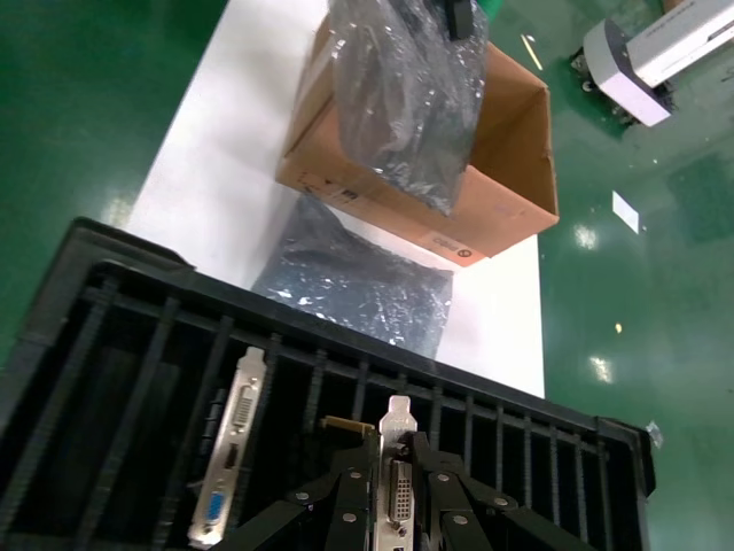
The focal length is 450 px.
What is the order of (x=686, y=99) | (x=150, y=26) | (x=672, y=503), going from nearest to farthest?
(x=150, y=26) < (x=672, y=503) < (x=686, y=99)

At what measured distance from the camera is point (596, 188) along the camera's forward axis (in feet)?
8.57

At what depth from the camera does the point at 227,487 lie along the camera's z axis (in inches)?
10.59

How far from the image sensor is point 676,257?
9.516 feet

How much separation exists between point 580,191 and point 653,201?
881 millimetres

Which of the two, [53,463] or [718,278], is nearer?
[53,463]

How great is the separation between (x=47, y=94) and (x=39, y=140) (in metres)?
0.14

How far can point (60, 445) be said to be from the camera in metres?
0.34

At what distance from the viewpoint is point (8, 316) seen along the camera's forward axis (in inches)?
36.01

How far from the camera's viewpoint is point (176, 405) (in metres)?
0.40

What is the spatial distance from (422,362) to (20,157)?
3.660ft

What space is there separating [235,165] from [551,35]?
3.23 meters

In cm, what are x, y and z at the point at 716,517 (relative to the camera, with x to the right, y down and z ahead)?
(169.1, 116.4, 217.0)

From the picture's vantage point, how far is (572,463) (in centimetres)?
47.5

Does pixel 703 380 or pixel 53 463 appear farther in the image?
pixel 703 380

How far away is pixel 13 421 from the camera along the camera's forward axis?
23.1 centimetres

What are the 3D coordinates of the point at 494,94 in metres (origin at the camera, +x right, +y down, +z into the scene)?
(0.187, -0.274, 0.667)

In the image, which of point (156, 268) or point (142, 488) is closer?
point (156, 268)

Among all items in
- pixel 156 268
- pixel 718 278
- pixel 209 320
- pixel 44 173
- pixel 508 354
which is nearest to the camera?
pixel 156 268

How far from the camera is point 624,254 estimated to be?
8.296 ft

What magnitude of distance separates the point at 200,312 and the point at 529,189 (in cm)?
46.1

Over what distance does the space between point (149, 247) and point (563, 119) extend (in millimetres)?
2881

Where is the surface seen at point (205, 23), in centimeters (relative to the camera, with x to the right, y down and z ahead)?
(-53.6, -83.5, 145.9)
